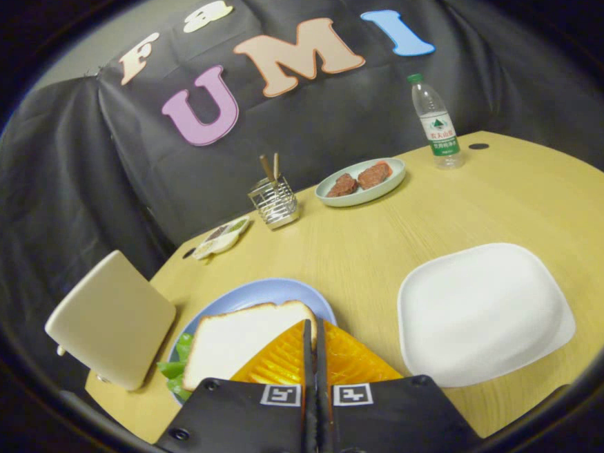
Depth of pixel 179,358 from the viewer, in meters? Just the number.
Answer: 0.204
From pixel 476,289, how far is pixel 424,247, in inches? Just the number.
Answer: 4.0
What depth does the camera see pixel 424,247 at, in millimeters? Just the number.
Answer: 248
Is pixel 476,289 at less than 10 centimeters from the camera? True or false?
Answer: False
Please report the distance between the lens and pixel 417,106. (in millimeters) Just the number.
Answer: 360
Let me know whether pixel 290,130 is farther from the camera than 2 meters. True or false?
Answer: False
